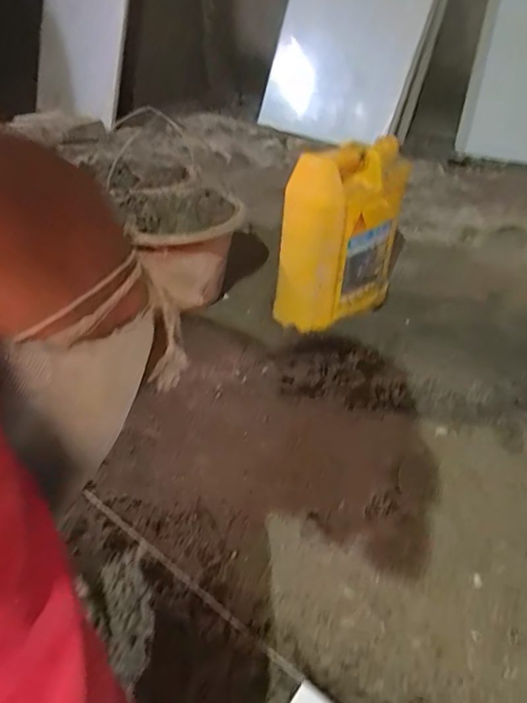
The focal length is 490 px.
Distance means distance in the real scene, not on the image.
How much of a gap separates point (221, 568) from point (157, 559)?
0.209 ft

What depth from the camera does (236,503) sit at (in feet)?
1.813

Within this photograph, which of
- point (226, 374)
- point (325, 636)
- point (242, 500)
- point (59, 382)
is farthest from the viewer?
point (226, 374)

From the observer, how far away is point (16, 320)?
6.71 inches

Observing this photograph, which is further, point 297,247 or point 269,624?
point 297,247

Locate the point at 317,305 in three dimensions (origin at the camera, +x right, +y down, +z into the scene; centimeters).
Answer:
(8.8, -7.4, 78.9)

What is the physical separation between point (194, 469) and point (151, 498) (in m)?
0.066

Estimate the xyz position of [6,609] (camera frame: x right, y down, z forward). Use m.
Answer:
(-0.080, 0.080, 0.151)

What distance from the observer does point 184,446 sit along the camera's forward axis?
629 millimetres

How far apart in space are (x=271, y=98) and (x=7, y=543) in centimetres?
269.6

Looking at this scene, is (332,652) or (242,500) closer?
(332,652)

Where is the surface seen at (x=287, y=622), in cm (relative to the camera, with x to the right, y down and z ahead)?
(2.3, 25.3, 45.4)

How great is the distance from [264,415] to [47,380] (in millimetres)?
498

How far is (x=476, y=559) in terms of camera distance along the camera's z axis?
498 millimetres

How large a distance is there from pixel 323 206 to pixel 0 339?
0.594m

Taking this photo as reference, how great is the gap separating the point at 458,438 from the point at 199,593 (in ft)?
1.201

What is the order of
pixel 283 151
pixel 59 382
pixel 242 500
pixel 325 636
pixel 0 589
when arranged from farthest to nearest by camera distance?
pixel 283 151 > pixel 242 500 > pixel 325 636 > pixel 59 382 > pixel 0 589

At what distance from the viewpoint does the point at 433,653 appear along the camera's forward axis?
1.420 ft

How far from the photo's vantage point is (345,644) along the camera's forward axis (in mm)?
438

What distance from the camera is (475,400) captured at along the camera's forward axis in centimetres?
65.8

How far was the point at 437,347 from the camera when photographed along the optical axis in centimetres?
77.7

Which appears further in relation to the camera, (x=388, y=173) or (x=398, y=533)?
(x=388, y=173)

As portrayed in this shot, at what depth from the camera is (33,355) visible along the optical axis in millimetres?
180
